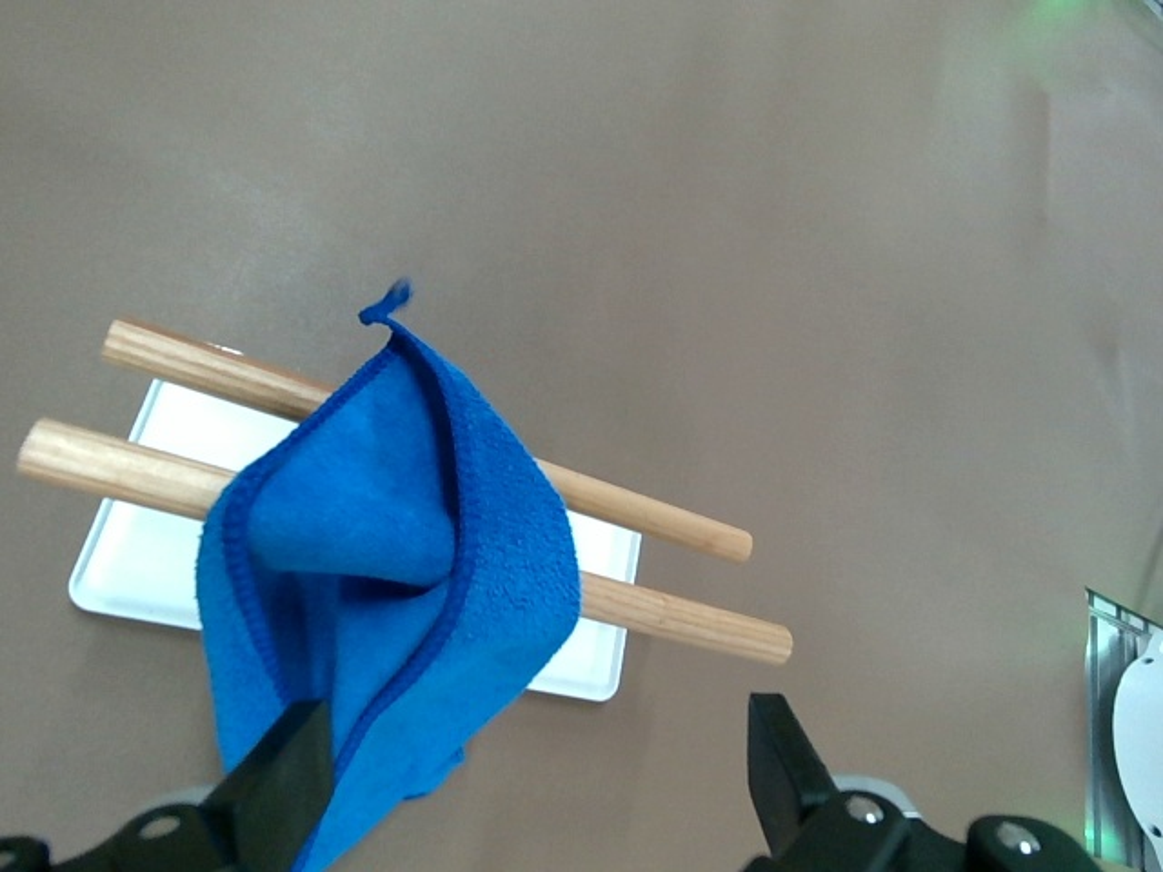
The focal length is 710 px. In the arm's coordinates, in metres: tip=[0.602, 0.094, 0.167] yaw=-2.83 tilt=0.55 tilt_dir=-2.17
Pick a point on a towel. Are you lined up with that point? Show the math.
Towel: at (389, 564)
Where the gripper would land: (472, 688)
Gap right in the image ≈ -0.029 m
Gap up in the image ≈ 0.036 m
Image right, in the arm's axes = (cos(yaw), sin(yaw)) = (cos(-2.83), sin(-2.83)) = (-0.952, -0.307)
Image up, in the arm's axes = (-sin(yaw), cos(yaw)) = (0.307, -0.952)
Move = gap right × image right + gap up × image up = -0.029 × (-0.952, -0.307) + 0.036 × (0.307, -0.952) = (0.039, -0.025) m
Goal = tip + move = (0.602, 0.094) + (0.039, -0.025) = (0.641, 0.069) m
Distance to move = √(0.039² + (-0.025)²) = 0.046 m
Lined up (within 0.02 m)? 0.046 ≥ 0.02, so no
